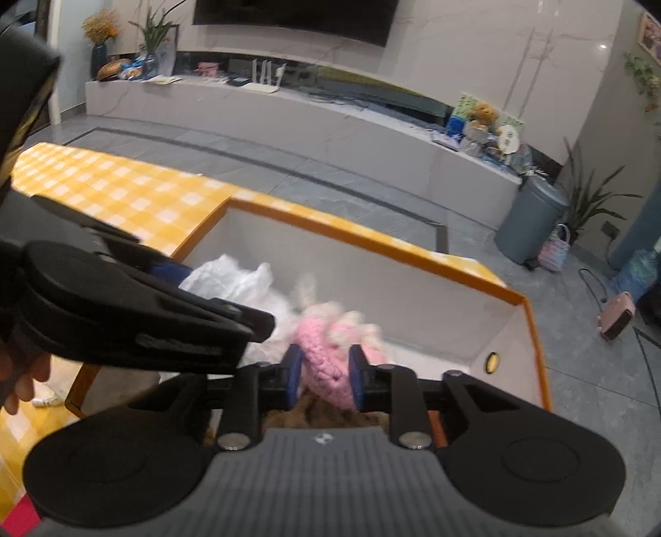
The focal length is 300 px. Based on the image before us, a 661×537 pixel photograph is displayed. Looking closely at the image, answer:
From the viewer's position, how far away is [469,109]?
4.413ft

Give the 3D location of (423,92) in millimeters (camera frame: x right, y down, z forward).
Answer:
(525, -1007, 1397)

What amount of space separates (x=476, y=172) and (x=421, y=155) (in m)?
0.296

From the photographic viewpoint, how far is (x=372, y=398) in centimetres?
8.6

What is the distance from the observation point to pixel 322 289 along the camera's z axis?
0.296 metres

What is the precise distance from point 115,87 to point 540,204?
2745 mm

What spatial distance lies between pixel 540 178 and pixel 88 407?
170.1 centimetres

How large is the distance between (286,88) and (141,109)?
1.053 m

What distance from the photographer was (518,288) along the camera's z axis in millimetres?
1189

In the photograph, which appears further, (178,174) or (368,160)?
(368,160)

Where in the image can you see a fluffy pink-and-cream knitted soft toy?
(325,351)

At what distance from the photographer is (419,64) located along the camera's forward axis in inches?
51.19

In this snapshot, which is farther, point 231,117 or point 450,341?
point 231,117

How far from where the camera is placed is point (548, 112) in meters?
1.187

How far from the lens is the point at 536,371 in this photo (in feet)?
0.656

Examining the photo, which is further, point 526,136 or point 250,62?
point 250,62

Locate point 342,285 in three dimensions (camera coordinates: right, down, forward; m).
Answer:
(0.015, 0.006, 0.288)

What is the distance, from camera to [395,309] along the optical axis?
0.291 meters
